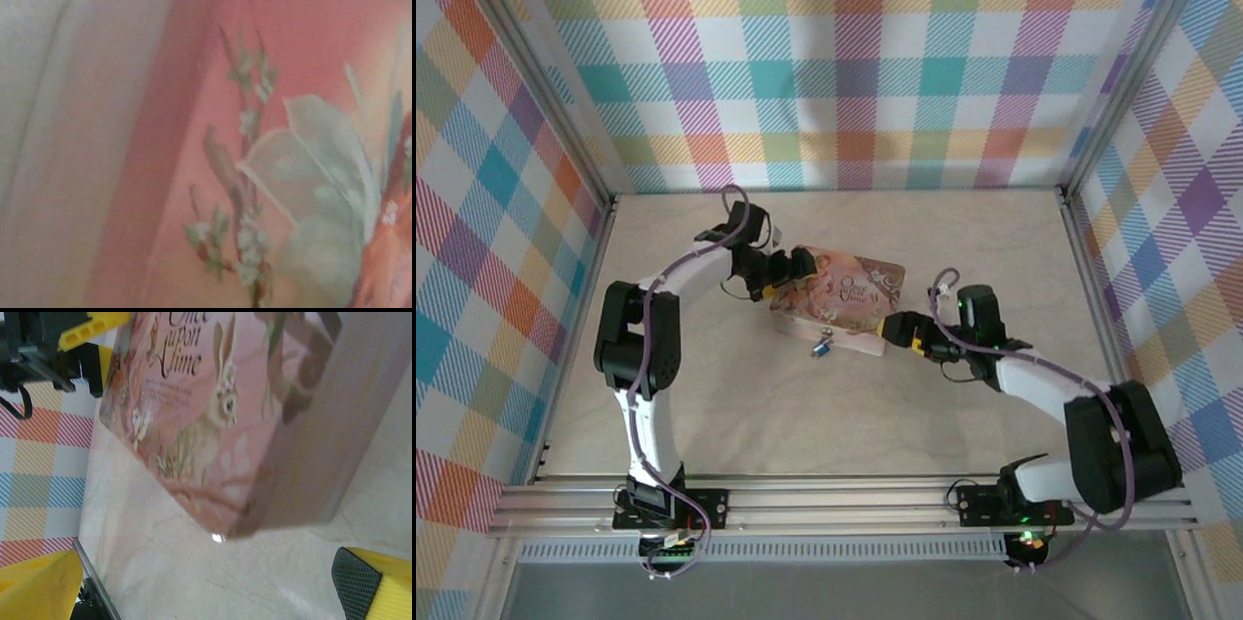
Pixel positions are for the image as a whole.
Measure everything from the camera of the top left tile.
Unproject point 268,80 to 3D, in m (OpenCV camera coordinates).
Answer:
(0.010, -0.012, 0.074)

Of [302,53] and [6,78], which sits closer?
[302,53]

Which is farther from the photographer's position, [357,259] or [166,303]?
[357,259]

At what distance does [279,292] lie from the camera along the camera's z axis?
80 mm

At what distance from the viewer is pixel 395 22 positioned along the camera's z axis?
93 millimetres

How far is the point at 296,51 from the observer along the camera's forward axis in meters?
0.077

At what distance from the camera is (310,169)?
8.2 cm

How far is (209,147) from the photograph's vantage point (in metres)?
0.068

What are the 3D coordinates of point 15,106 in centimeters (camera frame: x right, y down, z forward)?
(-5.8, -1.5, 12.7)

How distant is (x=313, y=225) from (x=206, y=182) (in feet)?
0.091

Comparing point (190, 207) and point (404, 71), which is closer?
point (190, 207)

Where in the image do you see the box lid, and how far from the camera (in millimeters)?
[268, 254], 77 millimeters

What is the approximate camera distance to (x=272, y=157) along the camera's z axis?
0.248 ft

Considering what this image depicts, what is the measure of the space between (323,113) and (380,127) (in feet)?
0.063

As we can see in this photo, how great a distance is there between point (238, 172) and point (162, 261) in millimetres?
19

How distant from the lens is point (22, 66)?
0.127m

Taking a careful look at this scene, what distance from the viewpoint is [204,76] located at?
66 mm
